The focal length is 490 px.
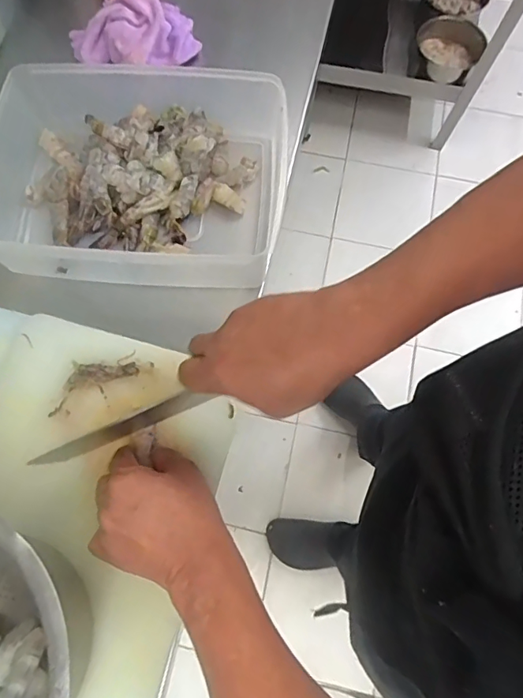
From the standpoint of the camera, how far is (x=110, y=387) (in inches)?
20.10

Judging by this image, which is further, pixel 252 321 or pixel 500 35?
pixel 500 35

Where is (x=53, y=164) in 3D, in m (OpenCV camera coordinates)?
(-0.268, -0.236, 0.603)

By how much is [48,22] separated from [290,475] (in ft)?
3.709

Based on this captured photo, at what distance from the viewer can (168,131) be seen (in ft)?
1.961

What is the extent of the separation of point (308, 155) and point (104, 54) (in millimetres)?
1041

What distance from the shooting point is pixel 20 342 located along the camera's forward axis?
0.524m

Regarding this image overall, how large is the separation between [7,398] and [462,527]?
1.473ft

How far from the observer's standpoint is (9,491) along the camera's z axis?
472mm

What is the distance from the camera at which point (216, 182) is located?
0.601 m

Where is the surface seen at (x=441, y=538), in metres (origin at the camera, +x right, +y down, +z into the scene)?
(0.106, 0.113, 0.302)

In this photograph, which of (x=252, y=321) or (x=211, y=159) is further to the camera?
(x=211, y=159)

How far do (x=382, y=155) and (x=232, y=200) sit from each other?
1150 millimetres

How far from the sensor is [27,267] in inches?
21.34

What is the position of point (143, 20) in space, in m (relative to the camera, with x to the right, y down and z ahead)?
(-0.159, -0.442, 0.633)

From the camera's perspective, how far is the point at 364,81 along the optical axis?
1.394m

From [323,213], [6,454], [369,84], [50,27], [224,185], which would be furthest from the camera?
[323,213]

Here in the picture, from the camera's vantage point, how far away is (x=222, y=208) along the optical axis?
60.1cm

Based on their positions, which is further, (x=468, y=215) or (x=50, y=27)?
(x=50, y=27)

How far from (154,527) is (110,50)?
60.9 cm

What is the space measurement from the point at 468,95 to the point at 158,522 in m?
1.523

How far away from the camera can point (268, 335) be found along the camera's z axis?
0.341 meters

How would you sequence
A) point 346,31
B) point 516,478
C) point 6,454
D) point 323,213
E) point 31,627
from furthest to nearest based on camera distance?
1. point 323,213
2. point 346,31
3. point 6,454
4. point 31,627
5. point 516,478
